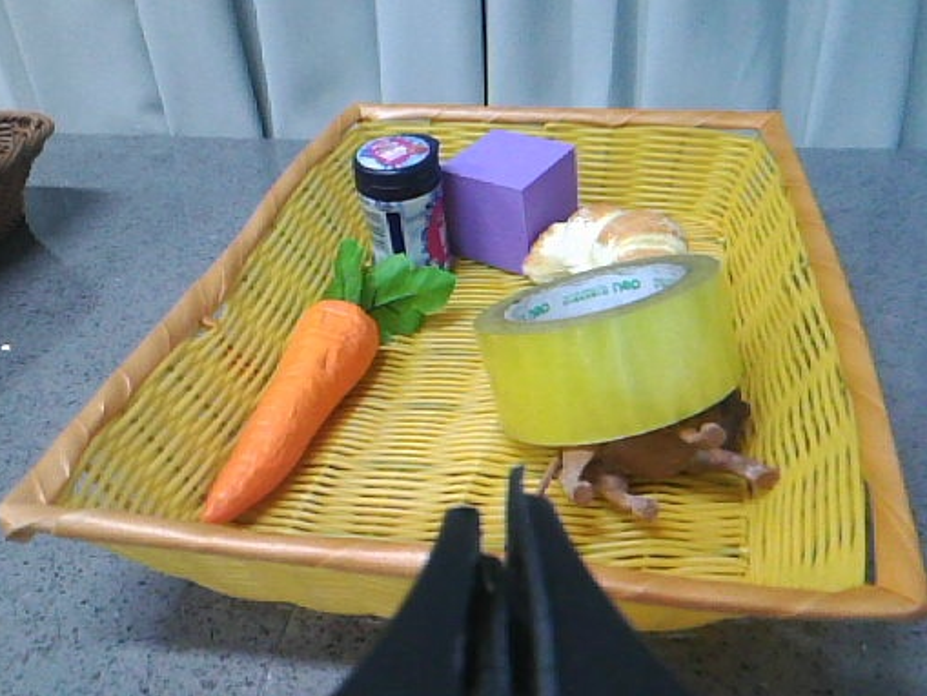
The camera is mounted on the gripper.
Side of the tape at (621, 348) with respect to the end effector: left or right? The answer is right.
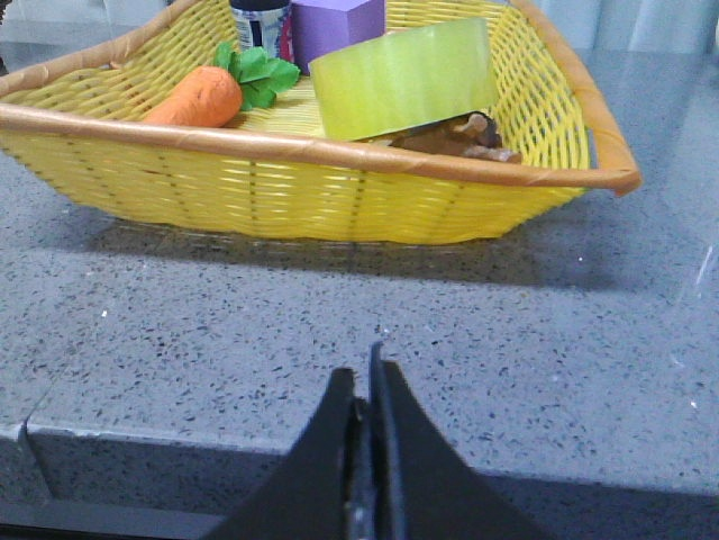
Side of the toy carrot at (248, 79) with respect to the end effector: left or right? The answer is left.
